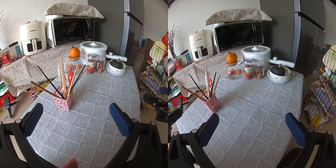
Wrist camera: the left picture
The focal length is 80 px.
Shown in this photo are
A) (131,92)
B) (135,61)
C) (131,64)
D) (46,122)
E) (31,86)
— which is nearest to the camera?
(46,122)

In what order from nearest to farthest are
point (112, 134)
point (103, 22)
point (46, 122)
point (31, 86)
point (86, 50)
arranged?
point (112, 134) < point (46, 122) < point (86, 50) < point (31, 86) < point (103, 22)

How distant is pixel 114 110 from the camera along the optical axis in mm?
98

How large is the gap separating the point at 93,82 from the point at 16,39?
0.893 m

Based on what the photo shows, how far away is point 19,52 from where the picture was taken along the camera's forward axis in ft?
1.507

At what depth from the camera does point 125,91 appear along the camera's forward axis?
48.1 centimetres

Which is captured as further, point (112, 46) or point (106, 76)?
point (112, 46)

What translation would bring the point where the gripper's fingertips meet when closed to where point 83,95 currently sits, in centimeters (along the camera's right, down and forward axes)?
(1.3, 3.4, 32.5)

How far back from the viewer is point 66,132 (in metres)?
0.297

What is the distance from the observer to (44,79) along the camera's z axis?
0.681 meters

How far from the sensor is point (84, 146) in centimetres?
25.6

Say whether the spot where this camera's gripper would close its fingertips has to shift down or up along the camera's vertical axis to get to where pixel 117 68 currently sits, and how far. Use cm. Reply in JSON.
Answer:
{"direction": "up", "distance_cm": 14.4}

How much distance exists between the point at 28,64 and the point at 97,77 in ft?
1.905

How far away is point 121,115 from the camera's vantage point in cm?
8.1

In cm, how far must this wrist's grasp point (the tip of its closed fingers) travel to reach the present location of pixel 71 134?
25.2

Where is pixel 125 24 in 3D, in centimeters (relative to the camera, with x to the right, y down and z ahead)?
(44.8, -59.2, 54.6)

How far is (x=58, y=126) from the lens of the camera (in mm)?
312

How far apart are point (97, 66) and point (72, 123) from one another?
0.441 meters

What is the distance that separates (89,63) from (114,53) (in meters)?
0.502

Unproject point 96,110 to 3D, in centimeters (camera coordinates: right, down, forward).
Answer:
(6.7, 13.7, 38.7)

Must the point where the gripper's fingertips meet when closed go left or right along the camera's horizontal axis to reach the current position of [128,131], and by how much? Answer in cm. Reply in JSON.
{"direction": "right", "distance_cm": 6.0}

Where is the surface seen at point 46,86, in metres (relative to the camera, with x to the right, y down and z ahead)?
(-0.363, 0.024, 0.708)

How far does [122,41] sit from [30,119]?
0.935 metres

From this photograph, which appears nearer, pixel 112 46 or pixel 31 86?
pixel 31 86

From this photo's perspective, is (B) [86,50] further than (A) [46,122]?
Yes

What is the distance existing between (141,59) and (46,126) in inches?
89.15

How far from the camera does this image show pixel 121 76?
59.6cm
